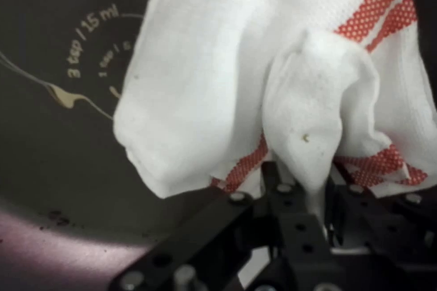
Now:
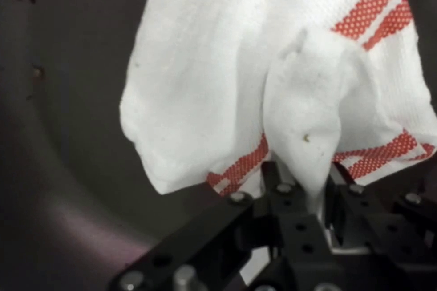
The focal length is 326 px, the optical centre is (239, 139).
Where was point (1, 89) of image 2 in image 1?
out of view
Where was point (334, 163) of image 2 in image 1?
moved
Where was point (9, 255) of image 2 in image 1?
out of view
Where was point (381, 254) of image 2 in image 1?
on the gripper
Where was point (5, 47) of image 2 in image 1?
out of view
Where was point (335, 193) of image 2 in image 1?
on the gripper
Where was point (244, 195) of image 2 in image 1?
on the gripper
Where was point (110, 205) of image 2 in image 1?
out of view
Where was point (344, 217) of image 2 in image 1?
on the gripper
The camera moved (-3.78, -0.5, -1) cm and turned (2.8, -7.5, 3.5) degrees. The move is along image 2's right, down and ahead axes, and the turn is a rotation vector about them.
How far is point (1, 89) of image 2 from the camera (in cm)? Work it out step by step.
Match in image 1: out of view, so can't triangulate
Depth by eye ≈ 17.0 cm
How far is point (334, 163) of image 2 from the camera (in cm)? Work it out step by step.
Match in image 1: it moved, so can't triangulate
Depth by eye ≈ 16.1 cm
